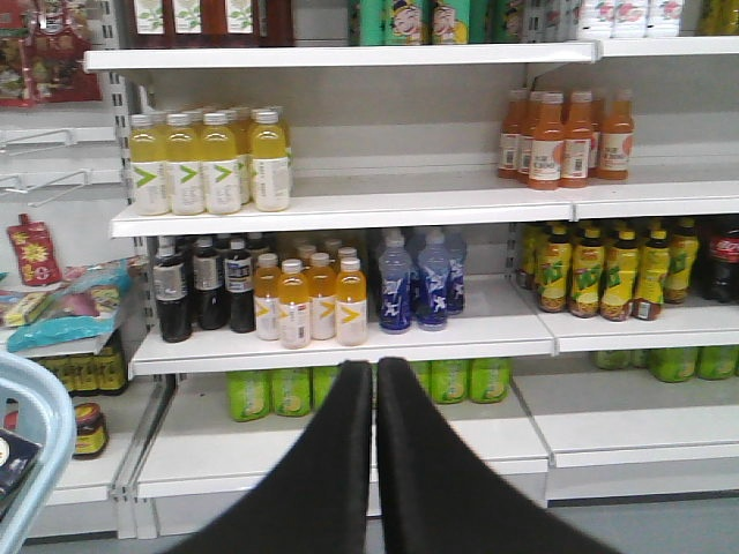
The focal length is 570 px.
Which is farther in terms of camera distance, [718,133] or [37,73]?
[718,133]

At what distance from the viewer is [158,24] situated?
3.337ft

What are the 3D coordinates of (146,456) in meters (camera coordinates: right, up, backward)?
(-0.503, -0.453, -1.320)

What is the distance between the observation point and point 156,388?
1.530 m

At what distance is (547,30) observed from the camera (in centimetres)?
126.4

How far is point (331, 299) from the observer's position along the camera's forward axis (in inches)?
47.67

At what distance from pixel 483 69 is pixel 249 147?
59.5cm

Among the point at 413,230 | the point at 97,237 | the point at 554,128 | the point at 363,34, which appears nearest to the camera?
the point at 363,34

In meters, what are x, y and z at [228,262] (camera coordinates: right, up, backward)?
(-0.299, -0.008, -1.241)

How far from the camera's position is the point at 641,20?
1.112 meters

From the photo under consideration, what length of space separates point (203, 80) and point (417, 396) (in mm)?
1325

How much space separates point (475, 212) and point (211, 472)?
0.796m

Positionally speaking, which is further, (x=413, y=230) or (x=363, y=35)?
(x=413, y=230)

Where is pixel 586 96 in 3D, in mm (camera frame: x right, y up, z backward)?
(464, 344, -1213)

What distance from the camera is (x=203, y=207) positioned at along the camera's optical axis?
1123mm

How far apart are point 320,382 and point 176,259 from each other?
1.470 ft

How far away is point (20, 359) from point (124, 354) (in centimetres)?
122.9

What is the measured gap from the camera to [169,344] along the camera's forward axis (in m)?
1.262

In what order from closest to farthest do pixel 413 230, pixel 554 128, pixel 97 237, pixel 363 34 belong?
pixel 363 34 → pixel 554 128 → pixel 413 230 → pixel 97 237

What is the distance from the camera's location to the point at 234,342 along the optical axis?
1266mm

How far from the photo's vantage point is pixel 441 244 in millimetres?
1250

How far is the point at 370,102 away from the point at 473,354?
0.636 m

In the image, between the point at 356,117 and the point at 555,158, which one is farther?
the point at 356,117
